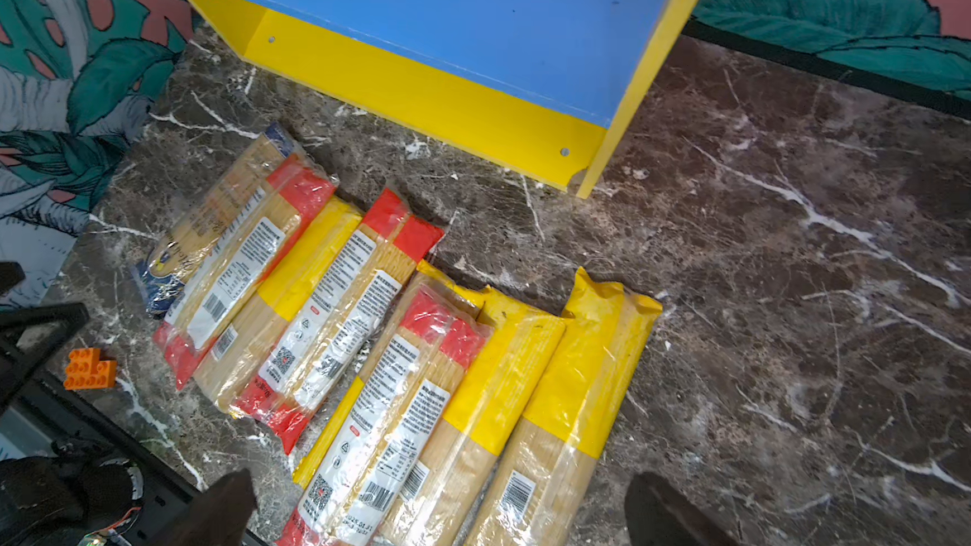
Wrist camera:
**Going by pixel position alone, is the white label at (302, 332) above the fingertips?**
Yes.

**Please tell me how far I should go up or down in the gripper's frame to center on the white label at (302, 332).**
Down by 15.2cm.

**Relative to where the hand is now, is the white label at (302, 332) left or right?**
Left.

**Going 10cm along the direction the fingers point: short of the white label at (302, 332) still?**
Yes.

